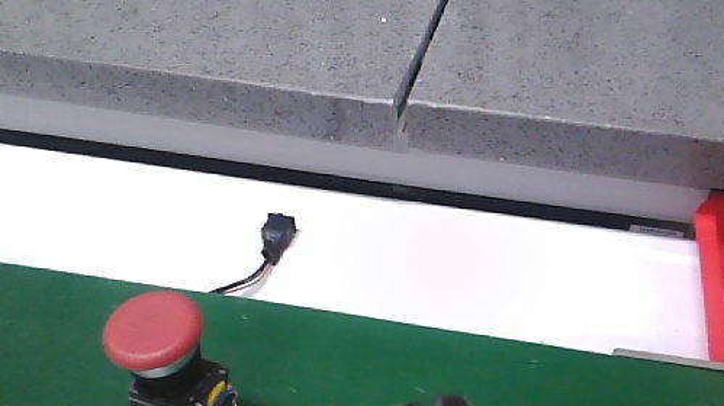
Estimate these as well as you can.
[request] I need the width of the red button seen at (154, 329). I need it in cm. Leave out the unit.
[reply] 3.6
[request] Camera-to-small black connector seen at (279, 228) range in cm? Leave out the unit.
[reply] 51.2
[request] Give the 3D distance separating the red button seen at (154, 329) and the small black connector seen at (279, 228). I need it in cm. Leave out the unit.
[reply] 23.4
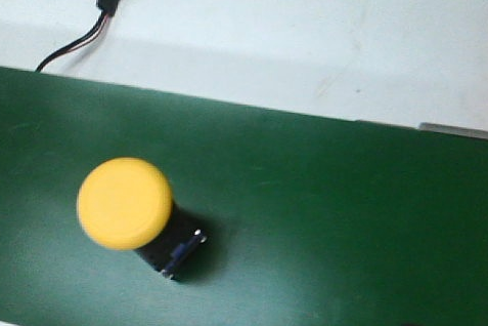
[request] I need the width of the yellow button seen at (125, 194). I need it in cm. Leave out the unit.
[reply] 3.5
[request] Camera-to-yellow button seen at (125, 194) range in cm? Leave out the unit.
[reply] 18.8
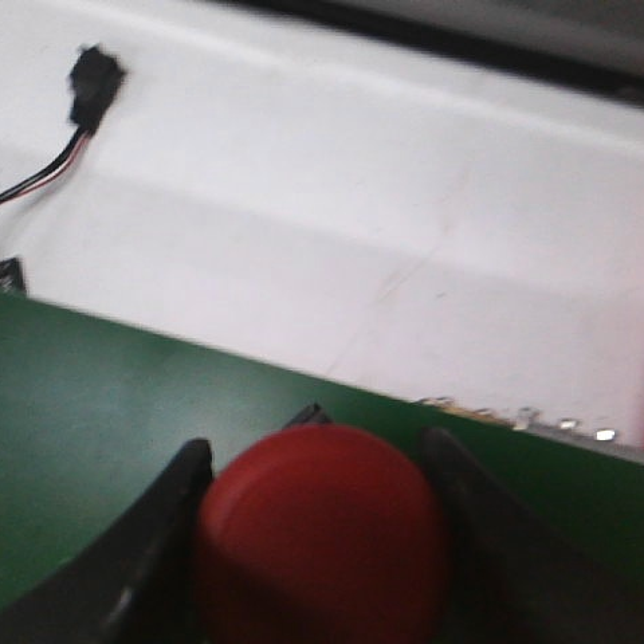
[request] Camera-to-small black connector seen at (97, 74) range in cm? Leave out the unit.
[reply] 32.8
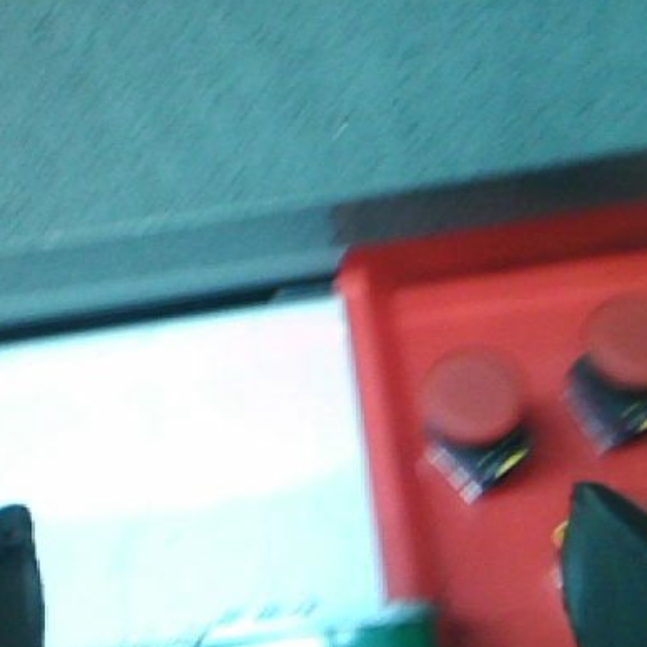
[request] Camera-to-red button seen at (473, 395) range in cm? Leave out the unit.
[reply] 30.1
